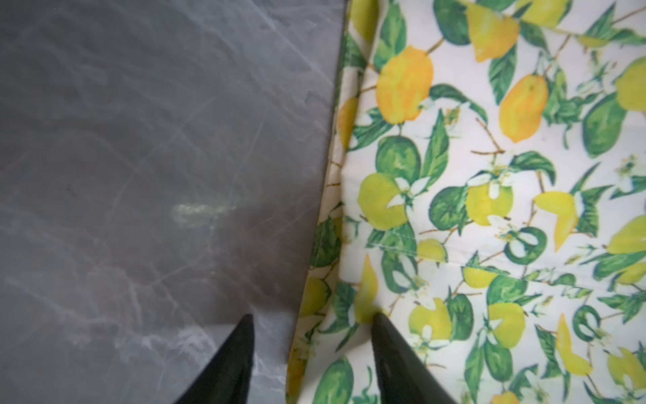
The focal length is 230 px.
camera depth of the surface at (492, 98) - 3.3 in
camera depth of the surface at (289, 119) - 3.4 in
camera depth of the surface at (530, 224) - 4.0 in
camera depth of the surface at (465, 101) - 3.3 in
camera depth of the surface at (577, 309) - 4.6 in
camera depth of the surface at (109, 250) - 3.4 in
